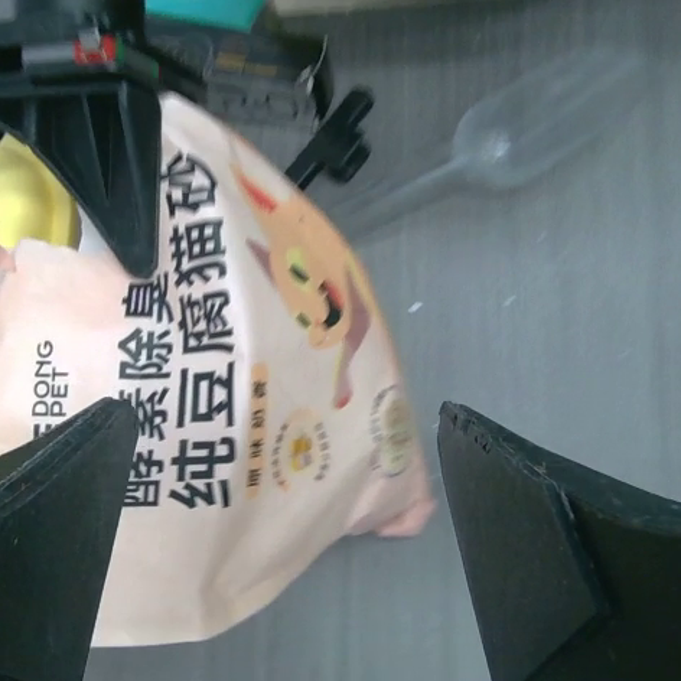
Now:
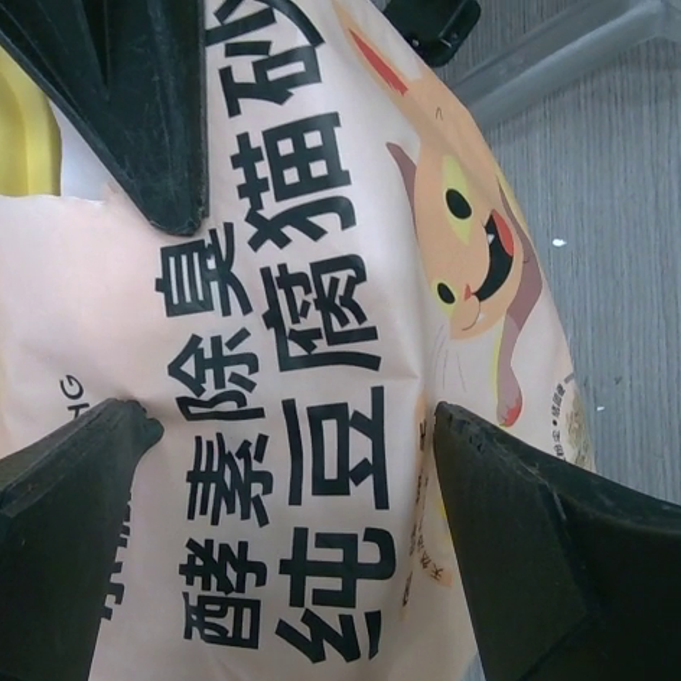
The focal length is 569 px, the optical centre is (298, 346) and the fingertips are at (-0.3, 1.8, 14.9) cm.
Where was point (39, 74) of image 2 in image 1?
[70, 187]
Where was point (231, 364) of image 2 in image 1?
[157, 348]
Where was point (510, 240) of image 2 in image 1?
[340, 296]
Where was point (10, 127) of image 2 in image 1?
[44, 208]
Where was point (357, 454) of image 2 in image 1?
[218, 398]
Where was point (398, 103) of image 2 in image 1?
[261, 217]
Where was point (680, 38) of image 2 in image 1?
[488, 181]
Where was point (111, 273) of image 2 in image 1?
[96, 292]
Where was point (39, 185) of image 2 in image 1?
[59, 243]
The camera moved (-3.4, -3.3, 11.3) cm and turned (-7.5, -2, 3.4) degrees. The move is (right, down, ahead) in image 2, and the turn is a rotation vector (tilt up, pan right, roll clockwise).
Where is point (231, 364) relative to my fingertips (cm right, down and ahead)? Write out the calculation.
In image 1: (157, 348)
Lens distortion: small
With the camera's turn undone = (157, 348) rotated by (7.5, 2, -3.4) degrees = (175, 281)
Disparity in y = 281 − 364 = -83 px
Pixels from centre = 281 − 346 = -65 px
Depth = (focal length × move down − pixels from centre × move ahead) ÷ disparity = (569 × (-3.3) − (-65) × 11.3) ÷ (-83) = (-1877.7 − (-734.5)) ÷ (-83) = -1143.2 ÷ (-83) = 13.8 cm
Right of the camera = (x − centre x) × depth ÷ focal length = (231 − 298) × 13.8 ÷ 569 = -1.6 cm
Down from the camera = (y − centre y) × depth ÷ focal length = (364 − 346) × 13.8 ÷ 569 = 0.4 cm
From the fingertips = (right, down, depth) − fingertips = (-1.6, 0.4, 13.8) − (-0.3, 1.8, 14.9) = (-1.3, -1.4, -1.1) cm
Would the fingertips close on that exact spot? maybe
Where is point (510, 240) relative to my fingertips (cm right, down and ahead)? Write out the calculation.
In image 1: (340, 296)
Lens distortion: small
With the camera's turn undone = (340, 296) rotated by (7.5, 2, -3.4) degrees = (356, 216)
Disparity in x = 356 − 510 = -154 px
Pixels from centre = 356 − 298 = 58 px
Depth = (focal length × move right − pixels from centre × move ahead) ÷ disparity = (569 × (-3.4) − 58 × 11.3) ÷ (-154) = (-1934.6 − 655.4) ÷ (-154) = -2590 ÷ (-154) = 16.8 cm
Right of the camera = (x − centre x) × depth ÷ focal length = (510 − 298) × 16.8 ÷ 569 = 6.3 cm
Down from the camera = (y − centre y) × depth ÷ focal length = (240 − 346) × 16.8 ÷ 569 = -3.1 cm
From the fingertips = (right, down, depth) − fingertips = (6.3, -3.1, 16.8) − (-0.3, 1.8, 14.9) = (6.6, -4.9, 1.9) cm
Would the fingertips close on that exact spot? no
